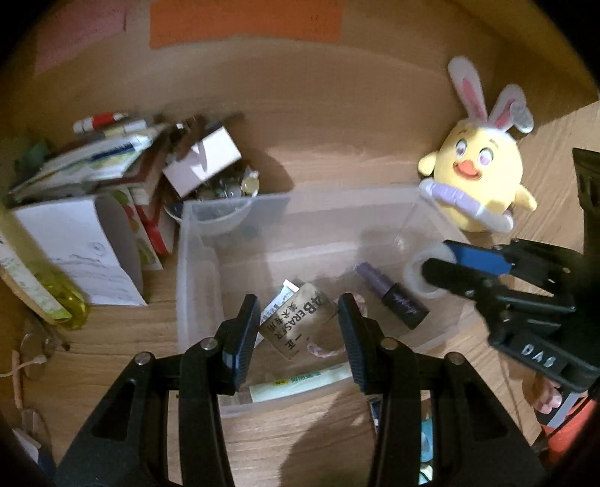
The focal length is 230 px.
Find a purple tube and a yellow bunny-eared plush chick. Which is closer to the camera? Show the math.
Purple tube: pixel (392, 302), depth ≈ 20.1 cm
Yellow bunny-eared plush chick: pixel (480, 180), depth ≈ 23.9 cm
Comparison: 20.1 < 23.9
Answer: purple tube
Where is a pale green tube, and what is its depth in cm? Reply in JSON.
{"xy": [300, 382], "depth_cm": 15.0}
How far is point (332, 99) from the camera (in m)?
0.245
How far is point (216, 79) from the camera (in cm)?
19.2
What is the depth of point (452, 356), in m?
0.064
